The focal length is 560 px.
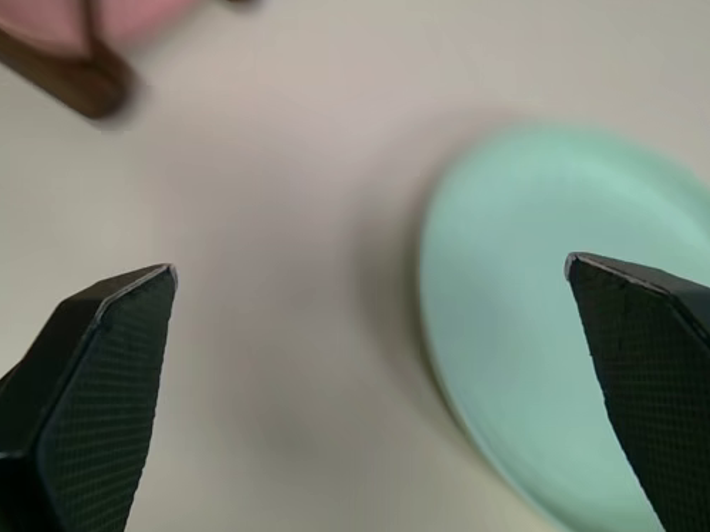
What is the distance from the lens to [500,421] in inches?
8.72

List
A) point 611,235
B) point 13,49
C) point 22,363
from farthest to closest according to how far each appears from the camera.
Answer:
point 611,235, point 13,49, point 22,363

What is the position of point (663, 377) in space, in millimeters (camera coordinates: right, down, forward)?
(41, 15, 77)

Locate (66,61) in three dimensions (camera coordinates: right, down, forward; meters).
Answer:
(-0.115, -0.081, 0.212)

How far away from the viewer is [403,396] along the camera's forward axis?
0.218m

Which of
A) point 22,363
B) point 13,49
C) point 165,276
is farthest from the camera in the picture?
point 13,49

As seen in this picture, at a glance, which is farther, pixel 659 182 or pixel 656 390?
pixel 659 182

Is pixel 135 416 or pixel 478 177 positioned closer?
pixel 135 416

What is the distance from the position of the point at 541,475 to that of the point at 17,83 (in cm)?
25.9

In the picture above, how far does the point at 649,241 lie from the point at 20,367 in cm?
30.4

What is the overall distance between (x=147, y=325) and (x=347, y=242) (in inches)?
6.21

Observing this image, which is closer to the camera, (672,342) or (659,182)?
(672,342)

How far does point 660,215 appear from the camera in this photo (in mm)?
301

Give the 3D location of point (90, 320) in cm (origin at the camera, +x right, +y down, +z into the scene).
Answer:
(-3.4, 0.7, 7.0)

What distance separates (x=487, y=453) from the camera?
208mm

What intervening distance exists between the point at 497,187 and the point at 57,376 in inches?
8.98

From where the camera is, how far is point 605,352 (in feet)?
0.306

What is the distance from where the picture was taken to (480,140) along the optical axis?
29.2 centimetres

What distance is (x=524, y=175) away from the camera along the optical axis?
10.68 inches

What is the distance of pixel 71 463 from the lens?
6.2 cm

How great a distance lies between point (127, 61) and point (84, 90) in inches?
1.52

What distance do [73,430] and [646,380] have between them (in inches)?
2.96

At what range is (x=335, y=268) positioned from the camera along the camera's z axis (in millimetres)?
233
